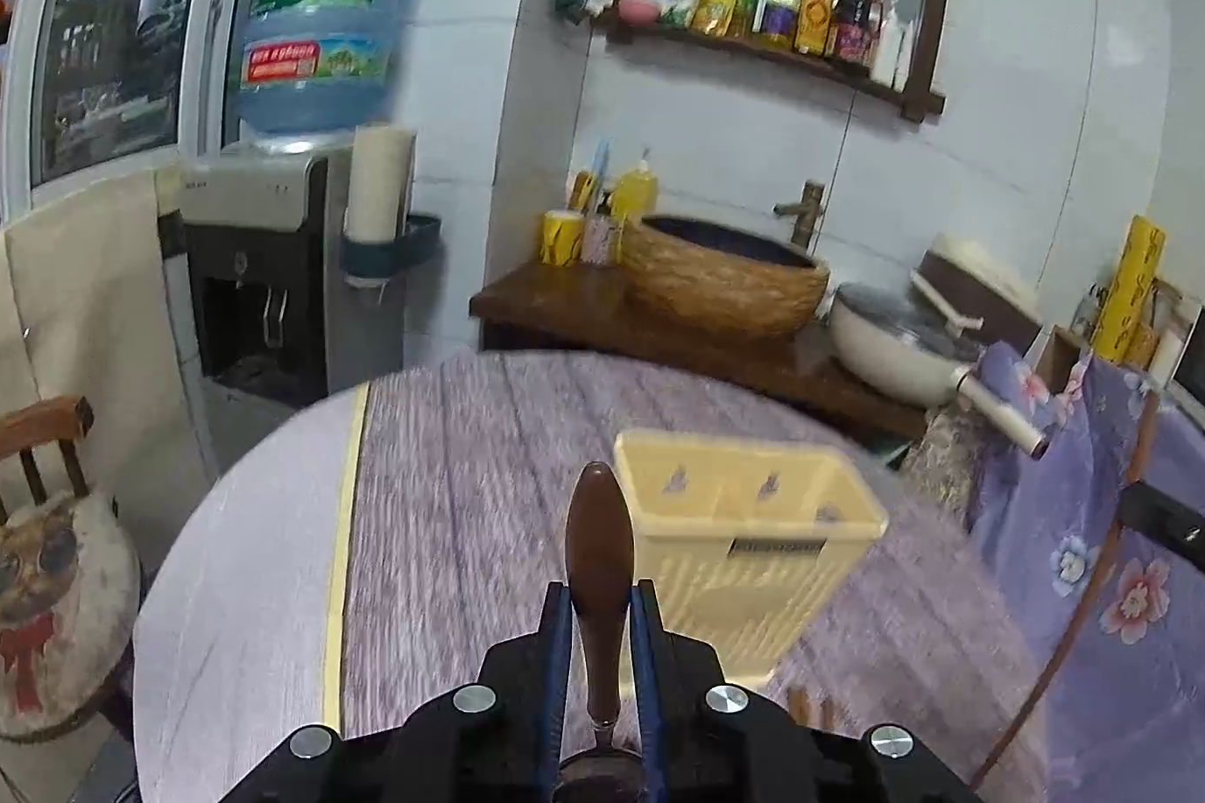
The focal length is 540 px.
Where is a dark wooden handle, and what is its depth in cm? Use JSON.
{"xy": [597, 523], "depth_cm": 12.6}
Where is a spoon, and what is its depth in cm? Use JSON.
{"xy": [597, 792], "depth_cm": 9.8}
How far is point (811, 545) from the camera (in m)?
0.25
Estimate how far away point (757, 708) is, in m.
0.07
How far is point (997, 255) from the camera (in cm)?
94.4
